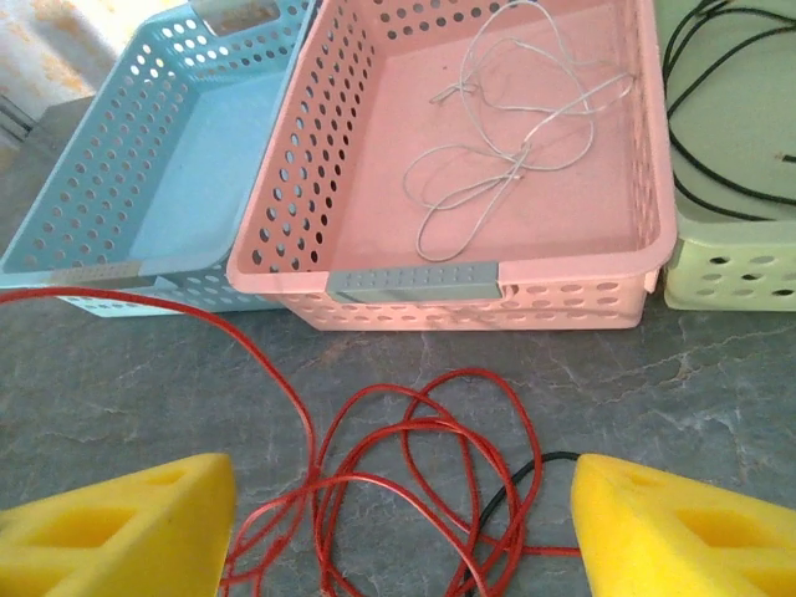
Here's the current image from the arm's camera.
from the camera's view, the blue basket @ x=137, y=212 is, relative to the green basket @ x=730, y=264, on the left.
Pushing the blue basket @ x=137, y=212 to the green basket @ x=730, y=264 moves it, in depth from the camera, closer
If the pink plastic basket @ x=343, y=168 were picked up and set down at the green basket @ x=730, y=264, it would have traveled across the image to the right.
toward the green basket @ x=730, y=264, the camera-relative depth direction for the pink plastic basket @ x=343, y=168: closer
